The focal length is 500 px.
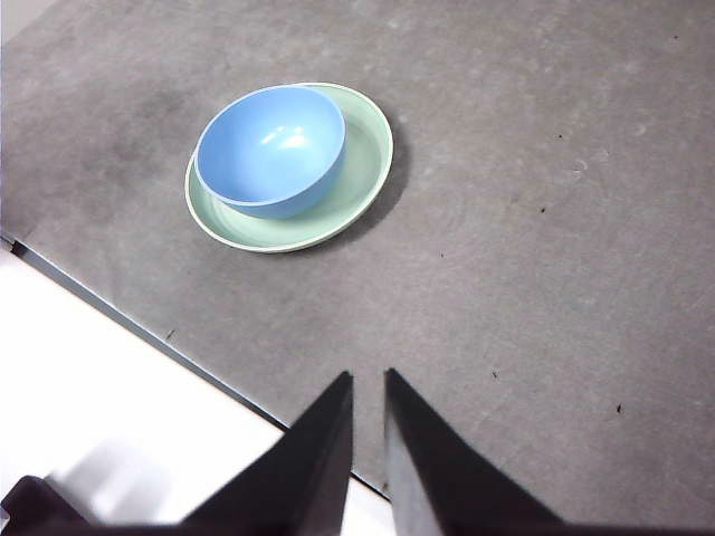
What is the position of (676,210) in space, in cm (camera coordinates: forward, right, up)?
(39.9, 24.4, 4.4)

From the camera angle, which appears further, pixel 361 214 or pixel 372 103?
pixel 372 103

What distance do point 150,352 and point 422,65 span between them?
1.273ft

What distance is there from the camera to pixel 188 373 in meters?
0.408

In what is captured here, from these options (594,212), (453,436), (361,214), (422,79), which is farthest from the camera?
(422,79)

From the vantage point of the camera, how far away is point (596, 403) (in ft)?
1.118

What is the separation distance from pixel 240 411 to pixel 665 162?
1.308ft

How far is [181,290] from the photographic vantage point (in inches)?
17.68

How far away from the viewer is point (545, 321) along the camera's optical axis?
37.4cm

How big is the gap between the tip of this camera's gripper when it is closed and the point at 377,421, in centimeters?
25.1

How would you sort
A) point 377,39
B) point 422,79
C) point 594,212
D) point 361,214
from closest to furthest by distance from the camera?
point 594,212
point 361,214
point 422,79
point 377,39

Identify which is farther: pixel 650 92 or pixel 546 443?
pixel 650 92

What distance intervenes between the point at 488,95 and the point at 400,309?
0.241 meters

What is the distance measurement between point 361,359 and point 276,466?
30.9cm

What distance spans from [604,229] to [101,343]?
1.413 ft

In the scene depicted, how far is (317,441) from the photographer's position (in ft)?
0.287

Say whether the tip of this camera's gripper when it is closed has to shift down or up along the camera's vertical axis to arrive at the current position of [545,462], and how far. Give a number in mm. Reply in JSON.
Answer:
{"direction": "down", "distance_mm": 98}

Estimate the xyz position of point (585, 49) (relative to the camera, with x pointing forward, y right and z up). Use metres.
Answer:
(0.500, 0.217, 0.215)

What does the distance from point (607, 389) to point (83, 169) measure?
547 mm

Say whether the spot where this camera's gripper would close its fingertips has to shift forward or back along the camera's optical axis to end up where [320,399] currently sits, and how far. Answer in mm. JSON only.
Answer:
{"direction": "back", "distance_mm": 18}

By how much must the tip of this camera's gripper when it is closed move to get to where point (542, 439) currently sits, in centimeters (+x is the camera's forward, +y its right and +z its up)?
(21.3, 11.6, -8.5)

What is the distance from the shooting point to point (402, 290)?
1.337 feet

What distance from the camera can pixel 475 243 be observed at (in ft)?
1.364

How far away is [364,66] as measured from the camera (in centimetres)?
54.9

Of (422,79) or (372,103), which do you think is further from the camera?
(422,79)

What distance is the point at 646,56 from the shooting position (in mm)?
482

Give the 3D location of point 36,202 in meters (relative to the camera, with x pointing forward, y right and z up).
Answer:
(0.536, -0.350, 0.068)
